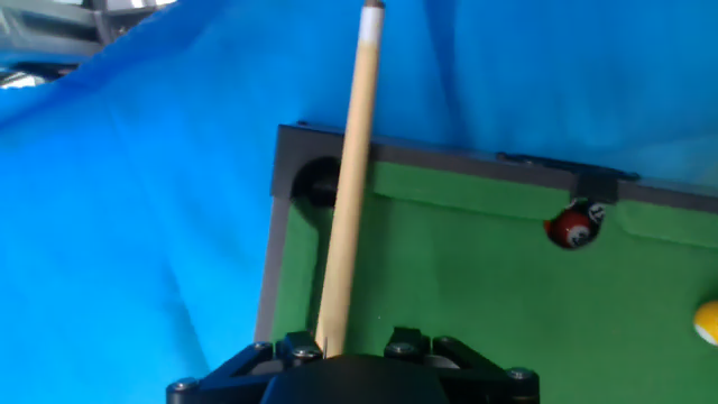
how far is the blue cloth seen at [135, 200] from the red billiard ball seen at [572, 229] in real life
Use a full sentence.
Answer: The estimated distance from the blue cloth seen at [135, 200] to the red billiard ball seen at [572, 229] is 28.8 cm.
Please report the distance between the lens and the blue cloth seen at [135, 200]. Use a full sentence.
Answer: The camera is separated from the blue cloth seen at [135, 200] by 34.6 cm.
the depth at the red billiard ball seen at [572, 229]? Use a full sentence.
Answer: Along the camera's viewing axis, the red billiard ball seen at [572, 229] is 32.0 cm out.
